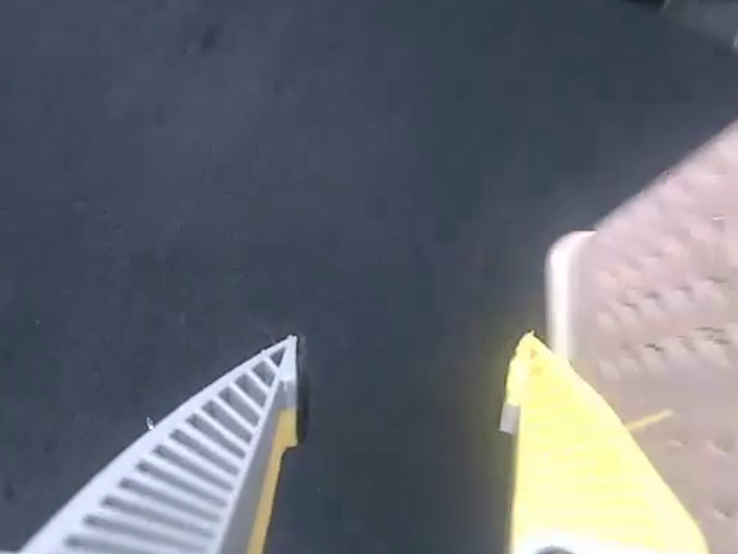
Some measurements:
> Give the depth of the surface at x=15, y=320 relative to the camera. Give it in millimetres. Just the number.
249
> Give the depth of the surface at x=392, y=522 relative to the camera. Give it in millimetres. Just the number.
248
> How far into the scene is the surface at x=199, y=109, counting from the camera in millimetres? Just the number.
268
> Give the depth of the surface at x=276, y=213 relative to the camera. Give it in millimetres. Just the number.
263
